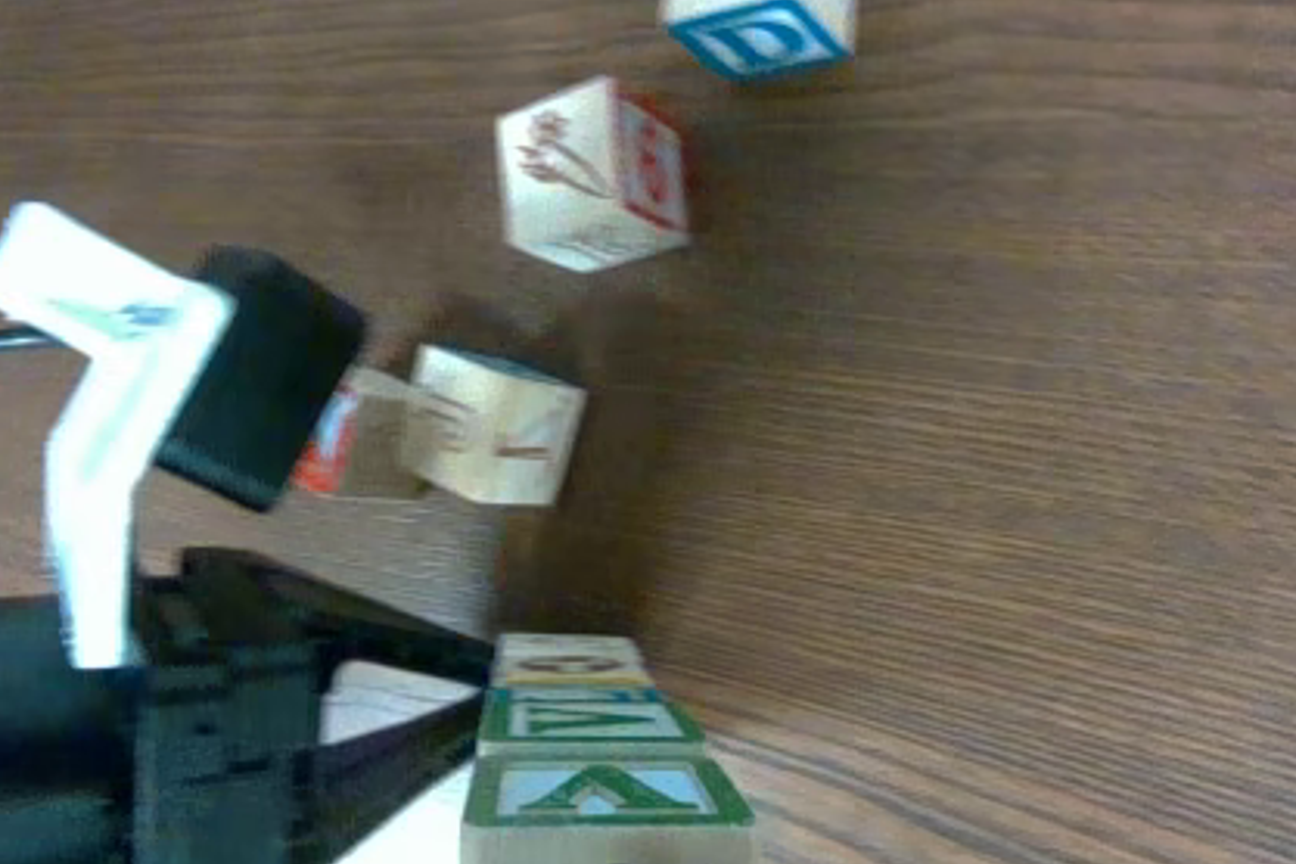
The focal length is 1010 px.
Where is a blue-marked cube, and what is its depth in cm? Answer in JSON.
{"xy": [756, 38], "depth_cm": 20.9}
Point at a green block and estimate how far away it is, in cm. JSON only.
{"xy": [598, 800], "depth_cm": 10.9}
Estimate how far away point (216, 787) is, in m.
0.169
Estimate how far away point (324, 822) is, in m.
0.216
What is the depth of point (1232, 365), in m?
0.178
